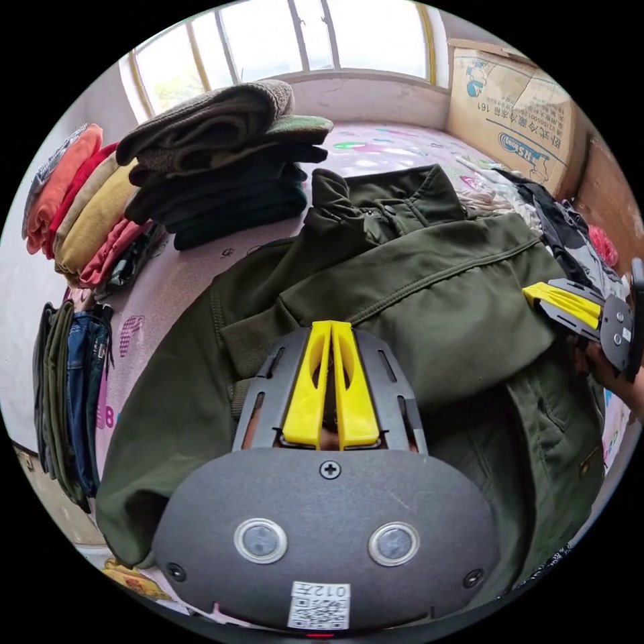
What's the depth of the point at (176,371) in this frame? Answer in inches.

Roughly 6.9 inches

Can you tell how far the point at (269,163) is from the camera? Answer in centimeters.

Roughly 21.3 centimeters

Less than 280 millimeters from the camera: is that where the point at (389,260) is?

Yes

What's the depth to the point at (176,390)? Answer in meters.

Roughly 0.170 meters

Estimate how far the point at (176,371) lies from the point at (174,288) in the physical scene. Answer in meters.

Roughly 0.191 meters

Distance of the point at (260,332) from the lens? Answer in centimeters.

Roughly 18.1 centimeters

